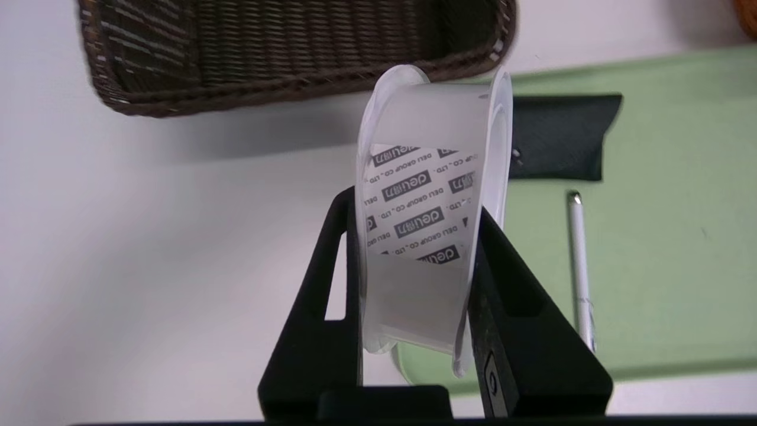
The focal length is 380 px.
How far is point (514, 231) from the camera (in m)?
0.331
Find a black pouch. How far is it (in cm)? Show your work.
Position in the image: (559, 136)
Opposite edges: (564, 179), (566, 95)
Apparent span = √((566 − 564)² + (179 − 95)²) = 84 px
True span ≈ 6.7 cm
Distance from the camera = focal length × true span ÷ apparent span = 380 × 6.7 ÷ 84 = 30.3 cm
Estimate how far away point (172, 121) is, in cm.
36.5
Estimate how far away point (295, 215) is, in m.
0.347
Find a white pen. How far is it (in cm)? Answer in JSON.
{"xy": [580, 266], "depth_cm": 32.2}
